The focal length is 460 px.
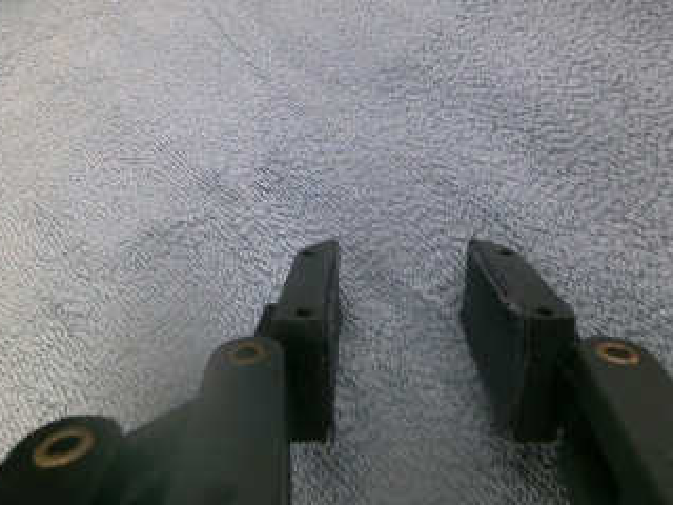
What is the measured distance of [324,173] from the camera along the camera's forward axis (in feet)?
0.50

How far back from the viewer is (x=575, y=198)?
0.441 feet

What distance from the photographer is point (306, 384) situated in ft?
0.25

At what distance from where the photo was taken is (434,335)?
0.347 feet

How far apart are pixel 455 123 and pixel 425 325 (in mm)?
78

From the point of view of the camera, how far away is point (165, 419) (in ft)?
0.22

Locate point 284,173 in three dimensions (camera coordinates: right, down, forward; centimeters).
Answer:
(-1.7, -2.7, 15.9)

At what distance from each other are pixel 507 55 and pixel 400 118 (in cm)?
4.7

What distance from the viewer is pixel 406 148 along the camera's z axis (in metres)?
0.15

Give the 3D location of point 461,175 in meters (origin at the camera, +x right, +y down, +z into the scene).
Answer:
(0.039, -0.024, 0.140)

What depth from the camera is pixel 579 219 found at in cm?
13.1

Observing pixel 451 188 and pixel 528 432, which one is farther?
pixel 451 188

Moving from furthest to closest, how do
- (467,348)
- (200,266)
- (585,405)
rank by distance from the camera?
(200,266)
(467,348)
(585,405)

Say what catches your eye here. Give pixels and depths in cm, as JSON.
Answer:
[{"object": "towel", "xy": [234, 158], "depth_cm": 16.7}]

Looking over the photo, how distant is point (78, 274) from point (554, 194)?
154 millimetres

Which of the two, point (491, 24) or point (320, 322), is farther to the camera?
point (491, 24)

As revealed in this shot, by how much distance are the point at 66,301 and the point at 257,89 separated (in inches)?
3.96

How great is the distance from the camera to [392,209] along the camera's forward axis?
136 mm
